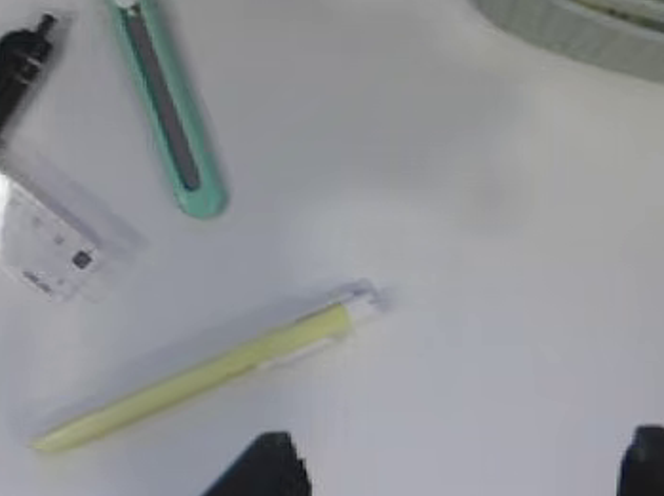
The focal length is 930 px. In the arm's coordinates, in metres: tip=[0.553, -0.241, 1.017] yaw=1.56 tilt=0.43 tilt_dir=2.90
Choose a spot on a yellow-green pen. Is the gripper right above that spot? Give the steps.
Yellow-green pen: at (206, 373)
Going straight down, the gripper lands at: (381, 323)
Gap right in the picture ≈ -0.062 m
Gap up in the picture ≈ -0.016 m
Picture right, in the arm's axes = (cos(yaw), sin(yaw)) = (cos(1.56), sin(1.56)) = (0.011, 1.000)
Picture up, in the arm's axes = (-sin(yaw), cos(yaw)) = (-1.000, 0.011)
Move = gap right · picture right + gap up · picture up = -0.062 · (0.011, 1.000) + (-0.016) · (-1.000, 0.011) = (0.015, -0.062) m
Goal = tip + move = (0.553, -0.241) + (0.015, -0.062) = (0.568, -0.303) m
Length of the move = √(0.015² + (-0.062)²) = 0.064 m
Lined up (within 0.02 m)? 0.064 ≥ 0.02, so no
